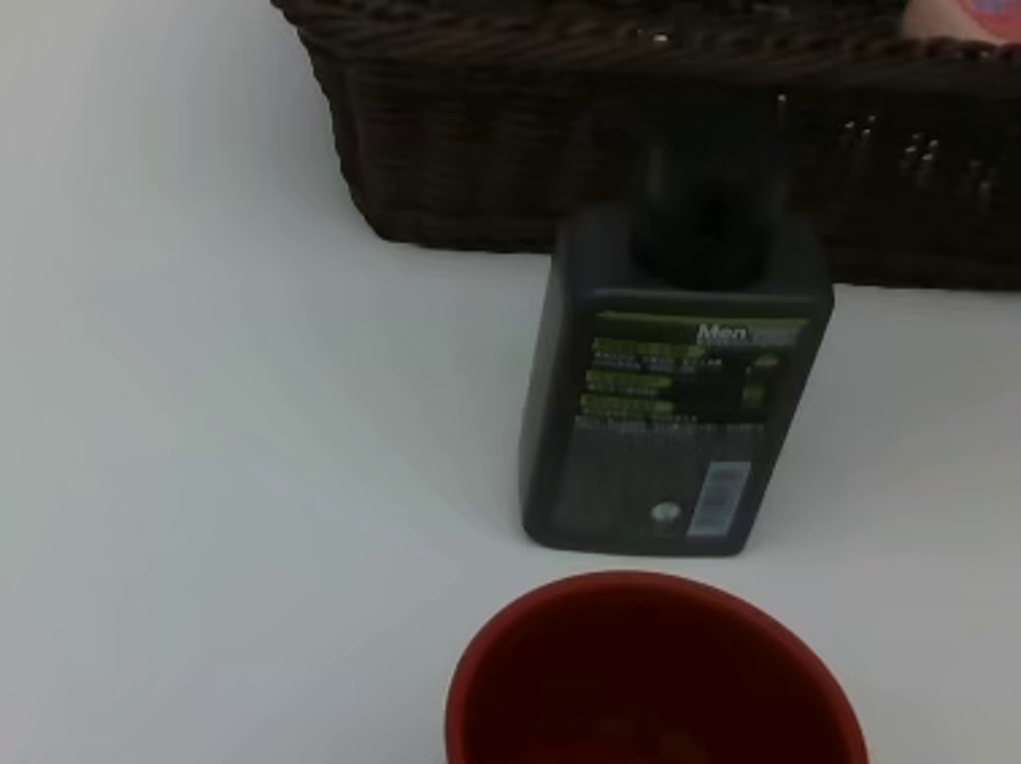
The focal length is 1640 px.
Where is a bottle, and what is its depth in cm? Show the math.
Position in the image: (687, 295)
Opposite edges: (545, 316), (808, 366)
Size in pixels = √((808 - 545)² + (366 - 316)²) = 268 px
Real size ≈ 6.5 cm
Distance = focal length × real size / size in pixels = 1640 × 6.5 / 268 = 39.8 cm
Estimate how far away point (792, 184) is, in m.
0.50
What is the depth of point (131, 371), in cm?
51.7
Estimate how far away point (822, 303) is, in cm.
39.6
